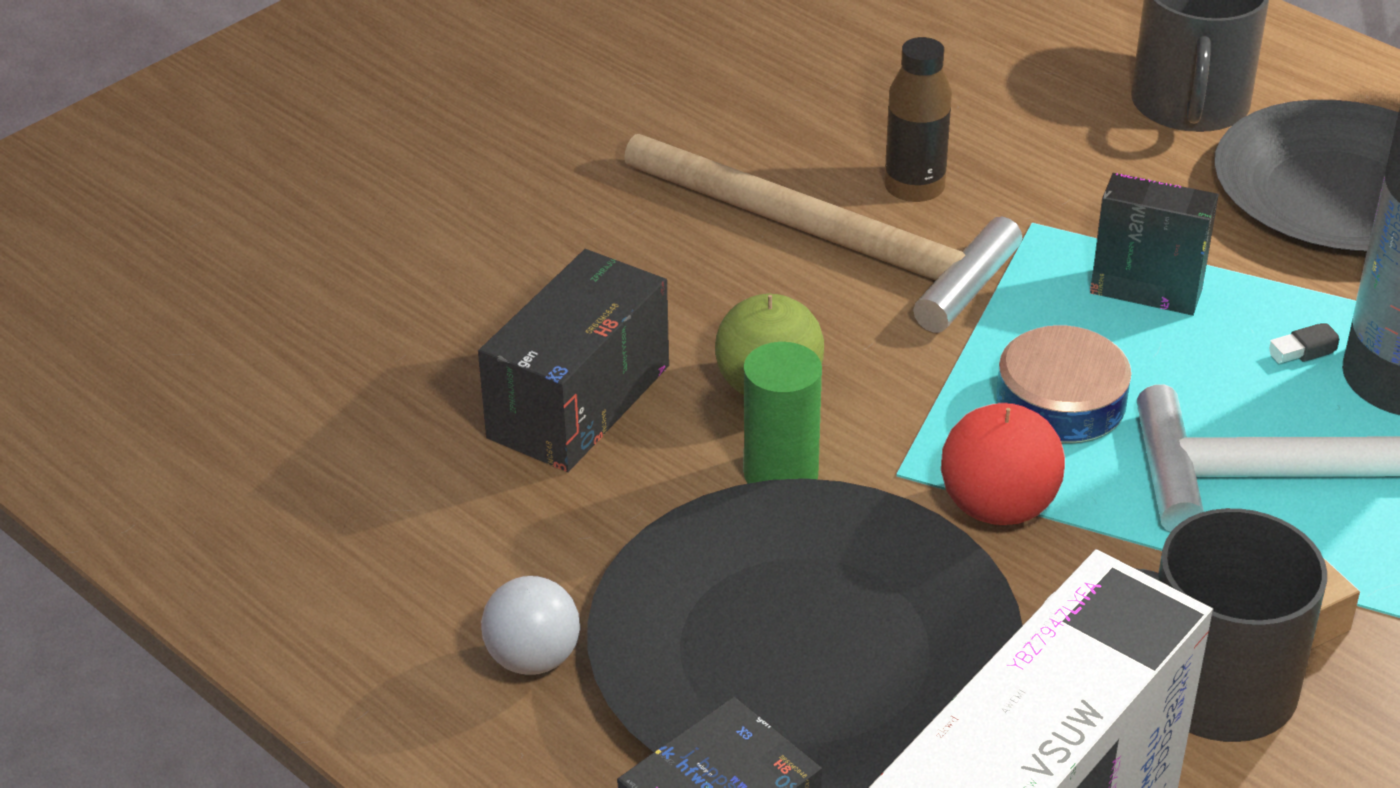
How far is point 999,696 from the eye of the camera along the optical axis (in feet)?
3.193

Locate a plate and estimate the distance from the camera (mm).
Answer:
[799,619], 1377 mm

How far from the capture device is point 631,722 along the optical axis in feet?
4.257

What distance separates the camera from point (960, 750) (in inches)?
37.46

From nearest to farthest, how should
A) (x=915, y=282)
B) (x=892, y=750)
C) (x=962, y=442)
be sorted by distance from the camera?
(x=892, y=750)
(x=962, y=442)
(x=915, y=282)

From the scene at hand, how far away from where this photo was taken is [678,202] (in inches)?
66.89

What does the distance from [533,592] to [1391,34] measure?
86.19 inches

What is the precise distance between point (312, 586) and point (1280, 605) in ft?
1.884

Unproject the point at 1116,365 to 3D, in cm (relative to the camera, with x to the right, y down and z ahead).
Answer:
(26.9, -1.8, 149.8)

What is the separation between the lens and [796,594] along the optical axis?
1.393 metres

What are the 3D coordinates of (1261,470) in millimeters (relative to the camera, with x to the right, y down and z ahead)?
(352, 48, 1454)

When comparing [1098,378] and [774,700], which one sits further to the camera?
[1098,378]

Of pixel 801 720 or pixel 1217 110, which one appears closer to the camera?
pixel 801 720

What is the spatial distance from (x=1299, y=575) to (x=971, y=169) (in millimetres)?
515

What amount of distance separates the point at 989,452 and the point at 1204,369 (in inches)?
9.04

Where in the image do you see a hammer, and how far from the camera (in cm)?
(1242, 456), 145.1 cm

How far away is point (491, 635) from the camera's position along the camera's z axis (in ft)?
4.342

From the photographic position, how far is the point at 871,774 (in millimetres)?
1272

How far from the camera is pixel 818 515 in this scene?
1.431m
